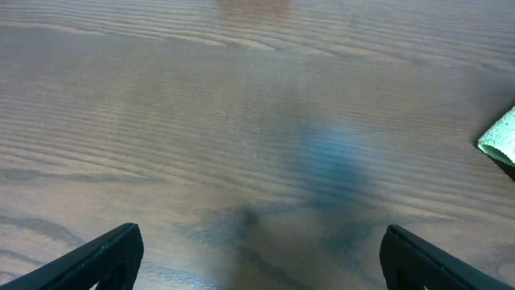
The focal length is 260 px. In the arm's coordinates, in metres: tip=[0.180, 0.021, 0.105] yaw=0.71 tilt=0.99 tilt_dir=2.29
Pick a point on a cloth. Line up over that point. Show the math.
Cloth: at (496, 143)
Where the gripper would land: (258, 269)
Offset right in the picture ≈ 0.204 m
Offset up in the picture ≈ 0.098 m
Picture right, in the arm's axes = (cos(yaw), sin(yaw)) = (cos(0.71), sin(0.71)) = (0.758, 0.652)
Picture up, in the arm's axes = (-sin(yaw), cos(yaw)) = (-0.652, 0.758)
Move = offset right × picture right + offset up × picture up = 0.204 × (0.758, 0.652) + 0.098 × (-0.652, 0.758) = (0.091, 0.207) m
Goal = tip + move = (0.180, 0.021) + (0.091, 0.207) = (0.271, 0.228) m
Length of the move = √(0.091² + 0.207²) = 0.226 m
Lined up already (within 0.02 m)? 0.226 ≥ 0.02, so no
